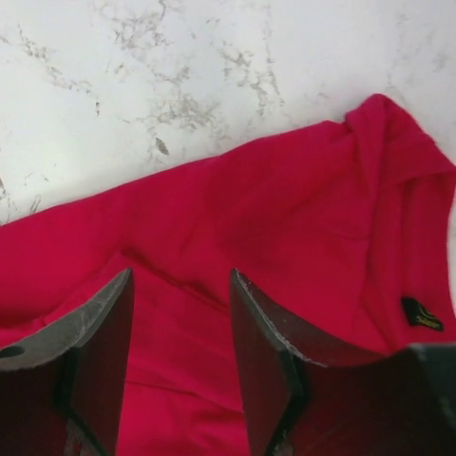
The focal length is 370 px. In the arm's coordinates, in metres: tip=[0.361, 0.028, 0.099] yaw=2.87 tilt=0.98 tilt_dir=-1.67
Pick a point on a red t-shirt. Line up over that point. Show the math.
Red t-shirt: at (263, 218)
Going straight down, the gripper lands at: (213, 274)
Offset right in the picture: about 0.031 m
Offset up in the picture: about 0.031 m
Picture right, in the arm's axes = (cos(yaw), sin(yaw)) = (cos(2.87), sin(2.87)) = (-0.963, 0.268)
Picture up, in the arm's axes = (-sin(yaw), cos(yaw)) = (-0.268, -0.963)
Move = offset right * picture right + offset up * picture up = 0.031 * (-0.963, 0.268) + 0.031 * (-0.268, -0.963) = (-0.038, -0.022) m
Target = tip + move = (0.361, 0.028) + (-0.038, -0.022) = (0.323, 0.006) m
Length of the move = sqrt((-0.038)^2 + (-0.022)^2) = 0.044 m
Lined up to begin with (within 0.02 m)? 0.044 >= 0.02, so no
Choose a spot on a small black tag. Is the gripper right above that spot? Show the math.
Small black tag: at (422, 314)
Going straight down, the gripper lands at: (213, 274)
Offset right in the picture: about 0.111 m
Offset up in the picture: about -0.022 m
Picture right, in the arm's axes = (cos(yaw), sin(yaw)) = (cos(2.87), sin(2.87)) = (-0.963, 0.268)
Picture up, in the arm's axes = (-sin(yaw), cos(yaw)) = (-0.268, -0.963)
Move = offset right * picture right + offset up * picture up = 0.111 * (-0.963, 0.268) + (-0.022) * (-0.268, -0.963) = (-0.101, 0.051) m
Target = tip + move = (0.361, 0.028) + (-0.101, 0.051) = (0.260, 0.079) m
Length of the move = sqrt((-0.101)^2 + 0.051^2) = 0.113 m
Lined up (within 0.02 m)? 0.113 >= 0.02, so no
